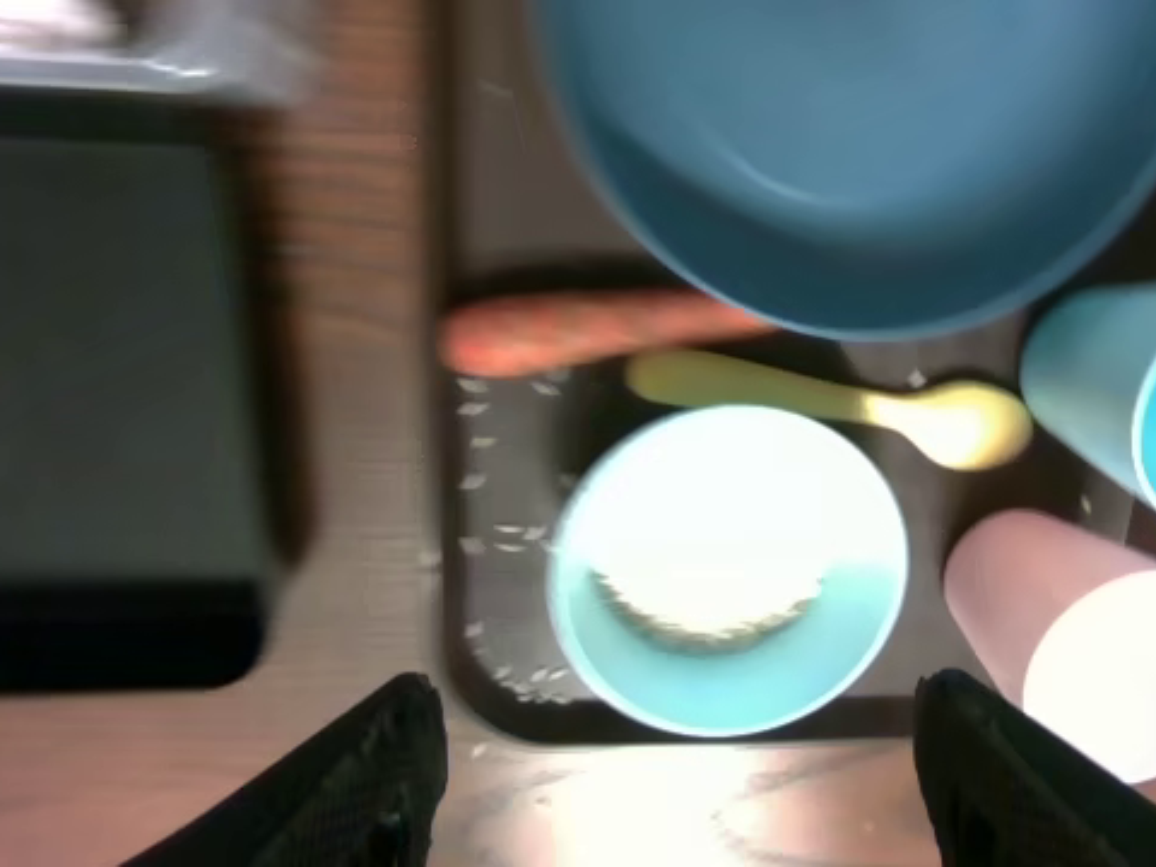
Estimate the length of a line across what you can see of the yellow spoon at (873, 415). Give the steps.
Real span ≈ 15.6 cm
Edges: (631, 390), (1031, 432)
Span in the image = √((1031 - 631)² + (432 - 390)²) = 402 px
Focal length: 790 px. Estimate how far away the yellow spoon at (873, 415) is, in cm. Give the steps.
Depth = focal length × real span / span in the image = 790 × 15.6 / 402 = 30.7 cm
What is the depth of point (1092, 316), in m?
0.265
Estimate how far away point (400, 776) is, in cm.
8.6
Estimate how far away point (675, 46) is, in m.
0.258
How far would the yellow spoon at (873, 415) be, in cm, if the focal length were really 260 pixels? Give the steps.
Depth = focal length × real span / span in the image = 260 × 15.6 / 402 = 10.1 cm
